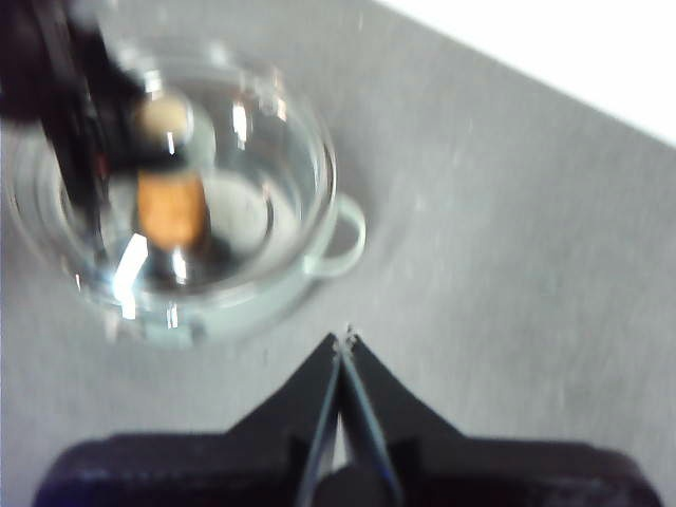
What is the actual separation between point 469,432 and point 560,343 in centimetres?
14.8

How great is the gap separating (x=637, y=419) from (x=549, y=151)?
337mm

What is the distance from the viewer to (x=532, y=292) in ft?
1.809

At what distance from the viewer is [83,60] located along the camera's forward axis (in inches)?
11.35

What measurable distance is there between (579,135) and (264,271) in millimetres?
500

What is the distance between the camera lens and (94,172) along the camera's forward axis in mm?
338

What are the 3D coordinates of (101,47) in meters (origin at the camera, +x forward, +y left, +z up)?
(0.299, 0.153, 0.128)

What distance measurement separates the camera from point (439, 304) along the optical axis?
1.732 feet

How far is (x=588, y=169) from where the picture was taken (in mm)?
628

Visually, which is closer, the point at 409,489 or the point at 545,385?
the point at 409,489

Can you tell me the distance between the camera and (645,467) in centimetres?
49.8

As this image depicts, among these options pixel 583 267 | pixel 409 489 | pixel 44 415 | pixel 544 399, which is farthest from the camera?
pixel 583 267

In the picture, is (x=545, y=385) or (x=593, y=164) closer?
(x=545, y=385)

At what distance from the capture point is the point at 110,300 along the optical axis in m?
0.335

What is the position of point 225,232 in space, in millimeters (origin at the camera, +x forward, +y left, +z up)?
(481, 122, 19)

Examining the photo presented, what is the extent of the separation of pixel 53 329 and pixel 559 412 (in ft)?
1.689

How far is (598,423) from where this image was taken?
1.665 feet

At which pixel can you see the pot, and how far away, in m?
(318, 260), 0.395 m

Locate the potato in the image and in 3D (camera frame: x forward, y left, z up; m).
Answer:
(170, 209), at (0.390, 0.143, 0.035)
